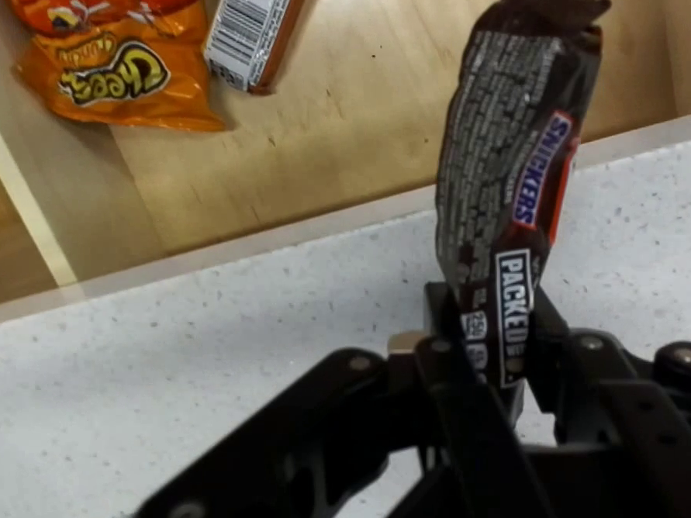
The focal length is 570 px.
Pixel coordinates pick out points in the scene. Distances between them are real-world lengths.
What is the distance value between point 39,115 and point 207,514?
305 millimetres

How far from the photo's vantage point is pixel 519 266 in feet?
0.433

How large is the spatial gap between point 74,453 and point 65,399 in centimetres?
3.1

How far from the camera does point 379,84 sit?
339 millimetres

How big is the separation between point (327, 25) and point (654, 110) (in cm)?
19.2

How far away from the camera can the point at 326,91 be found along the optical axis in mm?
346

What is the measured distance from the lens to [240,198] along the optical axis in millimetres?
381

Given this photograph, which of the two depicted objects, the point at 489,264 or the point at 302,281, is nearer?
the point at 489,264

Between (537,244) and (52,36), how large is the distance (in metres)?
0.297

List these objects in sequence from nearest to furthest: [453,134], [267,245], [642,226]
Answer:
[453,134] → [642,226] → [267,245]

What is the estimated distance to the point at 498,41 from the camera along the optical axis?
0.392 ft

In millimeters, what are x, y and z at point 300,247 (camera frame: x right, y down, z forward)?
(-17, -4, 223)

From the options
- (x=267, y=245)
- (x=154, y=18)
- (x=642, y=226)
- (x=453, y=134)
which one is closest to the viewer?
(x=453, y=134)

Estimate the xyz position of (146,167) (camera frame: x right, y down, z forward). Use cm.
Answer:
(-13.1, -6.0, 38.4)

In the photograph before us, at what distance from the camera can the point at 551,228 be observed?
0.430 ft

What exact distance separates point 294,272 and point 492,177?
0.118 meters

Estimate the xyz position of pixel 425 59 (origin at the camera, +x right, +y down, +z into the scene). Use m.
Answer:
(0.046, -0.116, 0.328)

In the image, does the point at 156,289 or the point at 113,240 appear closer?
the point at 156,289

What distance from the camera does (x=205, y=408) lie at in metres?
0.260

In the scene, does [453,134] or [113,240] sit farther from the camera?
[113,240]

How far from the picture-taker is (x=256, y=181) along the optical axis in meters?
0.375

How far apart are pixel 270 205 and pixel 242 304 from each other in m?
0.151

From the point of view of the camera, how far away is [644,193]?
191mm
